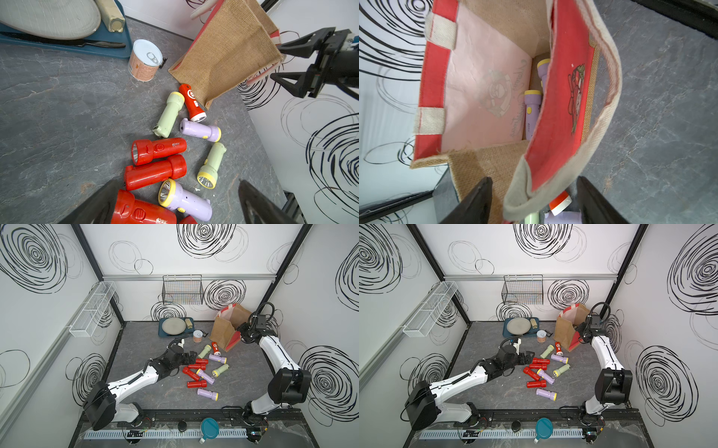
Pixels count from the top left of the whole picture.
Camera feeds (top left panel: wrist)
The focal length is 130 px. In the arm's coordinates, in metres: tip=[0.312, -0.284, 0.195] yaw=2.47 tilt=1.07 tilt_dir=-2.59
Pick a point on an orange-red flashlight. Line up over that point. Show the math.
Orange-red flashlight: pixel (192, 103)
Spot straight below the gripper: (129, 185)
Error right in the picture ≈ 0.141 m
Error up in the picture ≈ 0.199 m
Picture right, in the arm's axes = (cos(yaw), sin(yaw)) = (cos(2.47), sin(2.47)) = (-0.783, 0.622)
Picture up, in the arm's axes = (-sin(yaw), cos(yaw)) = (-0.622, -0.783)
Move = error right × picture right + error up × picture up = 0.141 × (-0.783, 0.622) + 0.199 × (-0.622, -0.783) = (-0.234, -0.068) m
Target = tip + move = (0.312, -0.284) + (-0.234, -0.068) = (0.078, -0.352) m
Length of the move = √((-0.234)² + (-0.068)²) = 0.244 m
Lined up before the move (within 0.02 m)? 0.244 ≥ 0.02, so no
